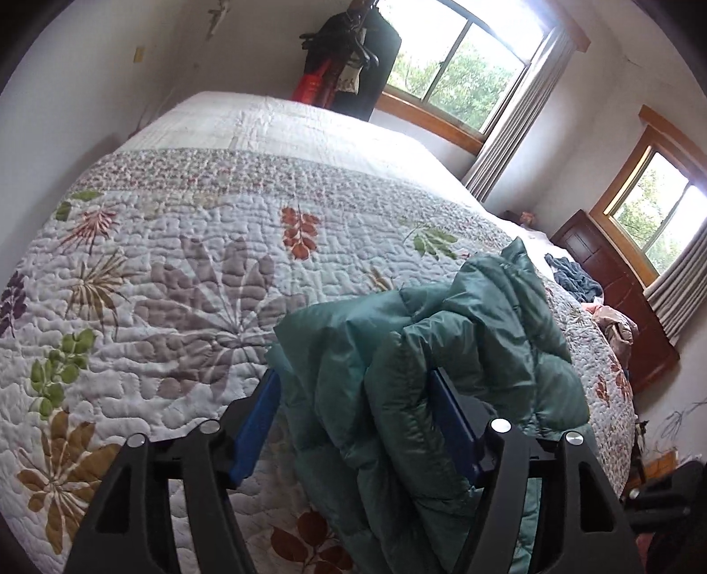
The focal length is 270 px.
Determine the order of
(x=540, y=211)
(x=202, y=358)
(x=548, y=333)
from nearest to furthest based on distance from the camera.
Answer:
(x=548, y=333) → (x=202, y=358) → (x=540, y=211)

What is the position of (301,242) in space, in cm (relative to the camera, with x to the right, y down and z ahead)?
(-6.2, -5.4, 32.2)

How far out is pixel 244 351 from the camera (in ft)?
0.674

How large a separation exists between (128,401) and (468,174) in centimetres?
243.8

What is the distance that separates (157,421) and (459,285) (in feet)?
0.730

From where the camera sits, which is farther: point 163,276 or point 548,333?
point 163,276

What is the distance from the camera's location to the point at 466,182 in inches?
81.63

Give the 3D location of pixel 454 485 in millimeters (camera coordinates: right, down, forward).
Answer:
(42, 81, 85)

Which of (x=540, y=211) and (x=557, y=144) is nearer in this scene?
(x=557, y=144)

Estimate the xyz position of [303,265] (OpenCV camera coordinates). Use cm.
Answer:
(-5.5, -2.4, 29.7)

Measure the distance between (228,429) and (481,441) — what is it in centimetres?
7.6

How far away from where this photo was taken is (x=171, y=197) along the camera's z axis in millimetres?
294

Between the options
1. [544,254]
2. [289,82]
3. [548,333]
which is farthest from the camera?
[544,254]

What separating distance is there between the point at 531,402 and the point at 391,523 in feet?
0.316

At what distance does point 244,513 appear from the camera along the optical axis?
122mm

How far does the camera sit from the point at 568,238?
2.130m

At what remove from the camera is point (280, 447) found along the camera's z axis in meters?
0.164

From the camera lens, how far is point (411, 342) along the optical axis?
0.107 meters

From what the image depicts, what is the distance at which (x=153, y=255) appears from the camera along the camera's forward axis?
0.750 feet

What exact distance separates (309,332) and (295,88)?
1787mm

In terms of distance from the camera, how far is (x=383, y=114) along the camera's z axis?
1635mm

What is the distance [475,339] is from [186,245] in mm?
282
